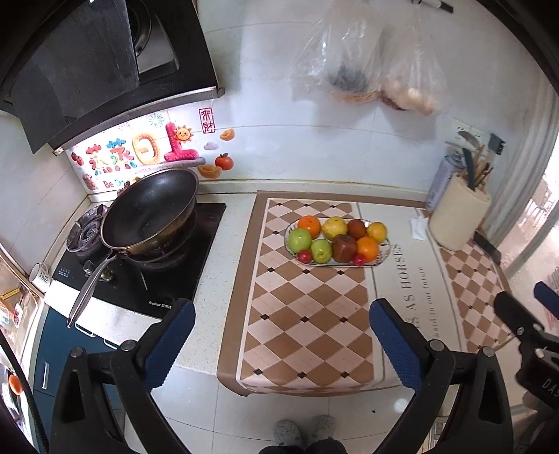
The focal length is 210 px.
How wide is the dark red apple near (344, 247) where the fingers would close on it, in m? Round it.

0.06 m

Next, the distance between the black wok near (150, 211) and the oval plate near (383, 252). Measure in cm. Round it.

69 cm

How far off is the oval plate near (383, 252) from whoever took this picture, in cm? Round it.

52 cm

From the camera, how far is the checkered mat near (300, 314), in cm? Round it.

44 cm

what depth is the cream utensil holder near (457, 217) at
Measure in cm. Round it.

46 cm

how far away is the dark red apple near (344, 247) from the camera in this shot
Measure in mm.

476 mm

